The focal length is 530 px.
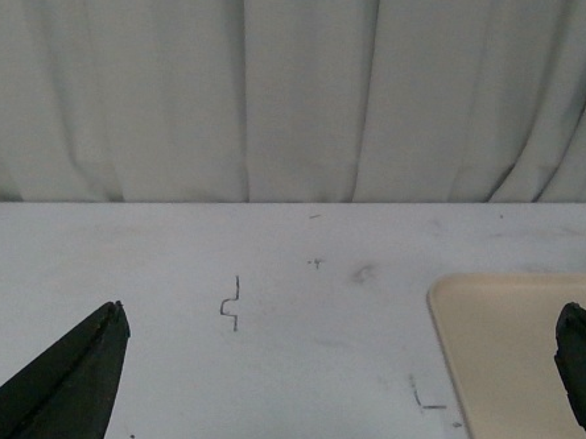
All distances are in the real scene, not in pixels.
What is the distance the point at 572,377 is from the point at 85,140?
54.0cm

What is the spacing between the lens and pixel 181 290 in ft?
1.601

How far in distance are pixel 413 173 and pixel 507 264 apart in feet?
0.448

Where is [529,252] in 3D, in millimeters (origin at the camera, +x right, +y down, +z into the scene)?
(242, 34, 543)

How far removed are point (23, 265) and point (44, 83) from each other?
180mm

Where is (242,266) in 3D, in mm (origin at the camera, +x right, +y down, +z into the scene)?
(-50, 46, 518)

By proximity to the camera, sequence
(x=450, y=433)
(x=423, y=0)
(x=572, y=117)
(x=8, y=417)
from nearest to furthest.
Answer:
(x=8, y=417), (x=450, y=433), (x=423, y=0), (x=572, y=117)

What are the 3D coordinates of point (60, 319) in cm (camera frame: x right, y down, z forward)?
(-20.2, 8.7, 45.6)

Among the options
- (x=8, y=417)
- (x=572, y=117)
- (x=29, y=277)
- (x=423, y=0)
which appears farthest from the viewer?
(x=572, y=117)

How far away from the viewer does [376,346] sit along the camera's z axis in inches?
17.17

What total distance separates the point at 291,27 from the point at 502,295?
312 mm

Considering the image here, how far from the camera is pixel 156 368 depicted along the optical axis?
0.413 metres

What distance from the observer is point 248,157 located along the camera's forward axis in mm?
562

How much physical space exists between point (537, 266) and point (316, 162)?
0.247 meters

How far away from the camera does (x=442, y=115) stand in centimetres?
53.2

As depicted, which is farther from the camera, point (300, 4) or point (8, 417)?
point (300, 4)

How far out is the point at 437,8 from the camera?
46.2 centimetres

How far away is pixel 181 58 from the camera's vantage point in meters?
0.487

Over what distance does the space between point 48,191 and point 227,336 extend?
0.995 ft

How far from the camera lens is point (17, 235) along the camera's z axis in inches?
22.00

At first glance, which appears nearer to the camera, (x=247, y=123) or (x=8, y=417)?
(x=8, y=417)

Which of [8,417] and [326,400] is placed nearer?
[8,417]

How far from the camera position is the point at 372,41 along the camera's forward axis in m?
0.485
